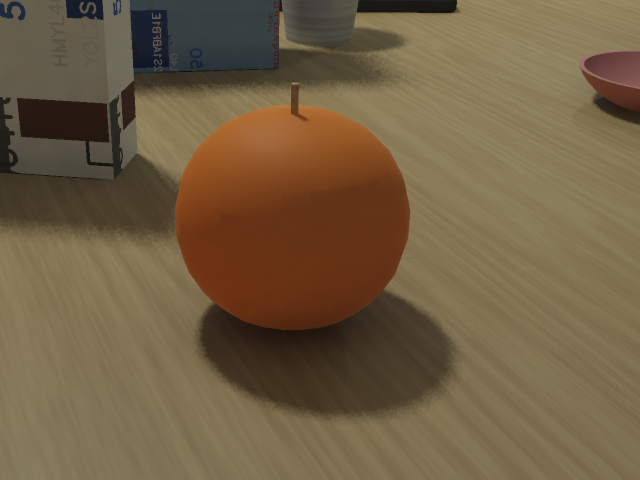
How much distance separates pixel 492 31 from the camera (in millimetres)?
770

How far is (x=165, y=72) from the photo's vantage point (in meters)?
0.639

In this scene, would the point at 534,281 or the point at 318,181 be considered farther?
the point at 534,281

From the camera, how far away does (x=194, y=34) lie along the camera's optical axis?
0.632 meters

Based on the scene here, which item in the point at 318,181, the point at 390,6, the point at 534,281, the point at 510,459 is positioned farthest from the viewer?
the point at 390,6

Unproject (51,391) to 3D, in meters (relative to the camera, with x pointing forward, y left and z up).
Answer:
(0.307, 0.083, -0.047)

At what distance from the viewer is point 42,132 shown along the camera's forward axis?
46.0 centimetres

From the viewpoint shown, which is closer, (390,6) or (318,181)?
(318,181)

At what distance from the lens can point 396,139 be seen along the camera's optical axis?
0.532 m

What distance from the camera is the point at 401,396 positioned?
310 mm

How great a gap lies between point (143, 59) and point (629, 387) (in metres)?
0.411

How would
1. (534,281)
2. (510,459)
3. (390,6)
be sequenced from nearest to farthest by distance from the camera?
(510,459) < (534,281) < (390,6)

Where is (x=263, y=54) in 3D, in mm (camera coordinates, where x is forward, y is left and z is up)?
(647, 37, 121)

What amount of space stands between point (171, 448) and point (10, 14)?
0.793 feet

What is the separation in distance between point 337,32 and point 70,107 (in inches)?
11.82

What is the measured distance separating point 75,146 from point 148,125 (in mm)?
85

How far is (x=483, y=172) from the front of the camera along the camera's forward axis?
491 millimetres

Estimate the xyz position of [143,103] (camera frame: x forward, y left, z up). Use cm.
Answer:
(57.8, 10.3, 7.9)

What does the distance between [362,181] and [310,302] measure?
42mm

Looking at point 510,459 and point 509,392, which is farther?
point 509,392

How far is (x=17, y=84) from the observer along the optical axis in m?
0.452

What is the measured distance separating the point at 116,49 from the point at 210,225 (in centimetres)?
17.6

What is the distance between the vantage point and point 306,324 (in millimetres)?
326
